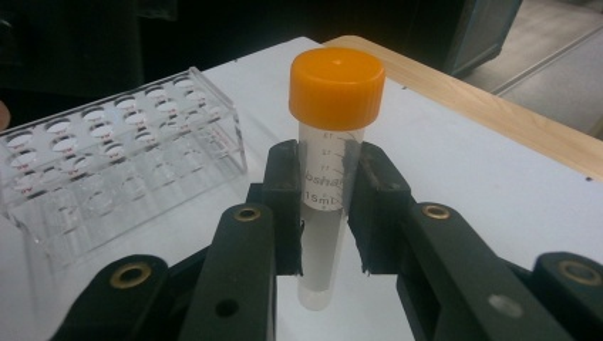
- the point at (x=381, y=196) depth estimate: 7.5 cm
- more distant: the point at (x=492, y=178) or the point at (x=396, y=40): The point at (x=396, y=40)
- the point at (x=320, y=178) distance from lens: 8.2 cm
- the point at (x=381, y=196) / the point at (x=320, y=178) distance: 1.7 cm
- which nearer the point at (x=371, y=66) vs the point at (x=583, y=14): The point at (x=371, y=66)
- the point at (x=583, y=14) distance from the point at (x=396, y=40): 209.7 cm
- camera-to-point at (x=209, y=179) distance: 26.5 cm
